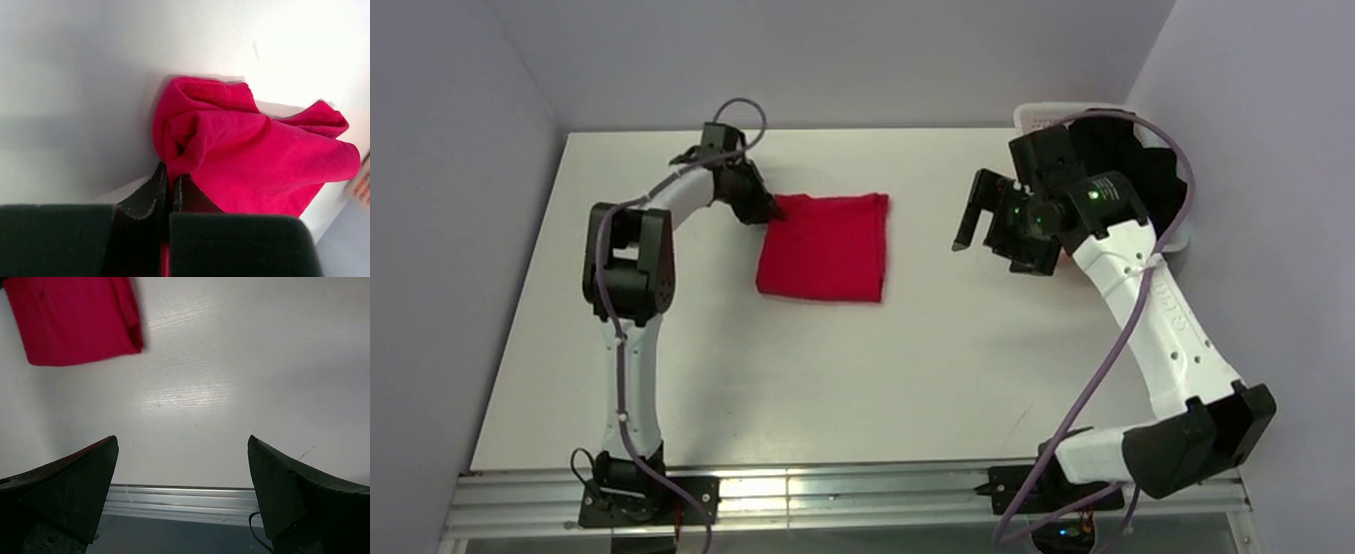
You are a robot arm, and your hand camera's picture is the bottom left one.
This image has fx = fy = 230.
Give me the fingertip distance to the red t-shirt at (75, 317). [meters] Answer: 0.356m.
